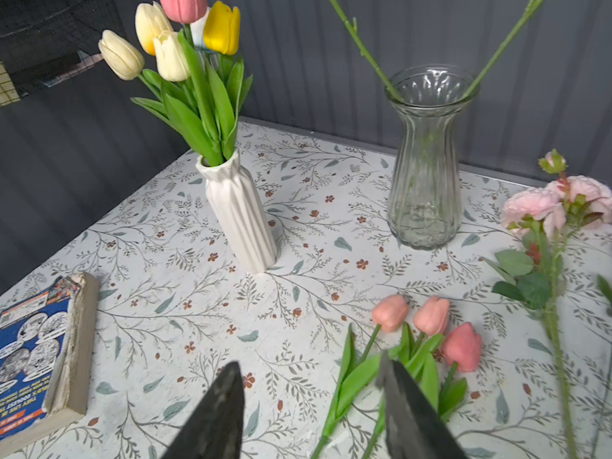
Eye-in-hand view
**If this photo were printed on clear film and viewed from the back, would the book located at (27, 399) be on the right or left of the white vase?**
Right

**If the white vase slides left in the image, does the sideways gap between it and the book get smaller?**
Yes

